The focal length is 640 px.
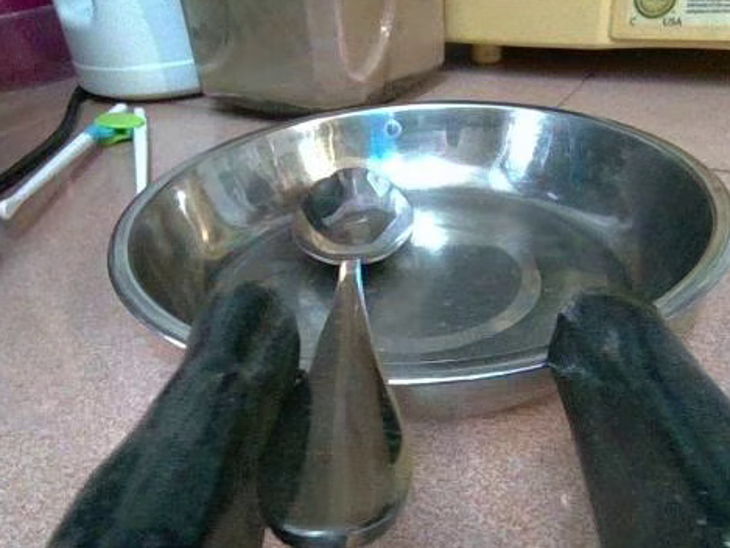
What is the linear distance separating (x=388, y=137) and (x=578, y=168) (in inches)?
2.78

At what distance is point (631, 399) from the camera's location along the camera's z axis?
7.2 cm

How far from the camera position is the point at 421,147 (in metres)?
0.239

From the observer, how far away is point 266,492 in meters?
0.088

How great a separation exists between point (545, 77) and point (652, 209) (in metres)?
0.206

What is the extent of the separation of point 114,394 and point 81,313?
0.157 feet

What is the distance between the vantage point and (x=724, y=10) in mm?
300

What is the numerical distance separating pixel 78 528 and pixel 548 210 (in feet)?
0.608

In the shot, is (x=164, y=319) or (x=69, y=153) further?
(x=69, y=153)

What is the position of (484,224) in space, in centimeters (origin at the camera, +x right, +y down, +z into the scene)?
(4.1, -1.7, 21.7)

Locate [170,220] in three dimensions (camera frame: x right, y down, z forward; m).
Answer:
(-0.060, -0.016, 0.197)

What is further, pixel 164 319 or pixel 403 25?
pixel 403 25

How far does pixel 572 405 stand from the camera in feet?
0.316

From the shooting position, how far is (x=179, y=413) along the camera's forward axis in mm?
71

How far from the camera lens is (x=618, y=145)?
20.3cm

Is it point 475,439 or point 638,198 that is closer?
point 475,439

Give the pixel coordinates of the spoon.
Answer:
(340, 400)

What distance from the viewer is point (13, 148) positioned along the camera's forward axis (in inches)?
13.73
